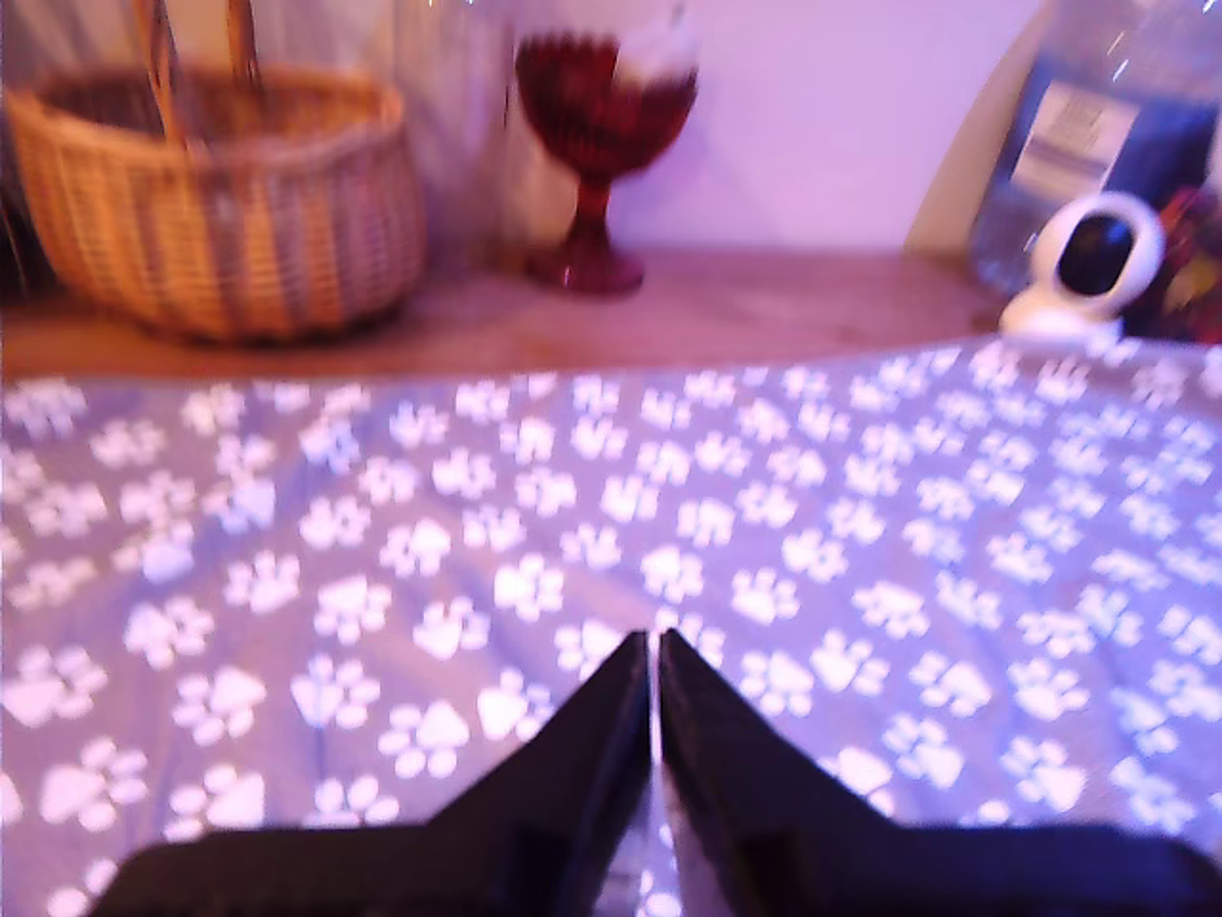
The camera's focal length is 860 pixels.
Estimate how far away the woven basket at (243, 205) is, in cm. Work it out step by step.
Actual size: about 21.1 cm
Edges: (29, 201), (405, 135)
Size in the image = sqrt((405 - 29)^2 + (201 - 135)^2) = 382 px
Depth = focal length * actual size / size in the image = 860 * 21.1 / 382 = 47.5 cm
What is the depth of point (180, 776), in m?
0.303
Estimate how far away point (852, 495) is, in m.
0.478
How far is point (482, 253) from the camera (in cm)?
66.8
